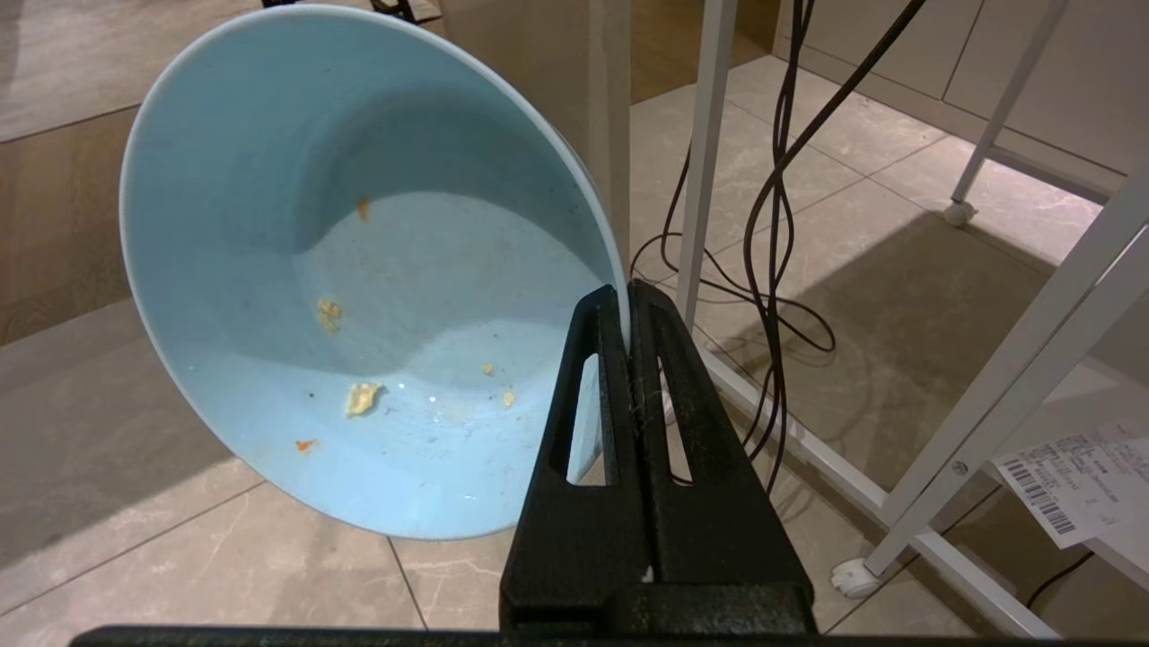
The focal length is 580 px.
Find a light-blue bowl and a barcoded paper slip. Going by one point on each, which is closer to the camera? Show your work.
Light-blue bowl: at (320, 109), depth ≈ 14.5 cm
Barcoded paper slip: at (1079, 474), depth ≈ 48.2 cm
Comparison: 14.5 < 48.2
Closer to the camera: light-blue bowl
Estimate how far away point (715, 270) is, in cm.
112.9
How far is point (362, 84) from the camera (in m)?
0.140
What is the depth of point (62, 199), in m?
1.489
